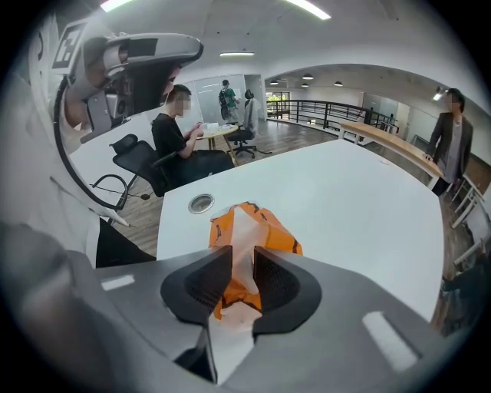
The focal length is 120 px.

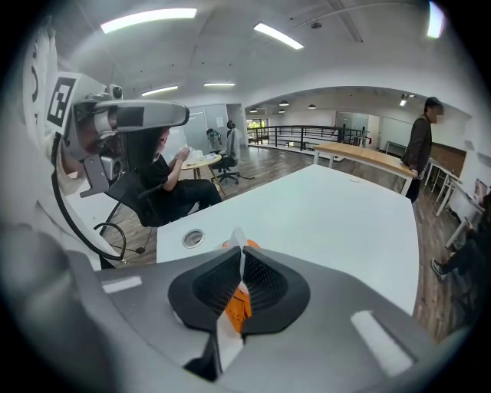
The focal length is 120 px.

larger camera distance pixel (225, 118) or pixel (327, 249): Pixel (225, 118)
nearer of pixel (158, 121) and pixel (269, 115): Pixel (158, 121)
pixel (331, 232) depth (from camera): 0.264 m
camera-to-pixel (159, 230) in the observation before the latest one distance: 0.242 m
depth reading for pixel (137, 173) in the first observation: 0.954 m
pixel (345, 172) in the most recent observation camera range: 1.968 m
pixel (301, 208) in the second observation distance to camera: 0.364 m
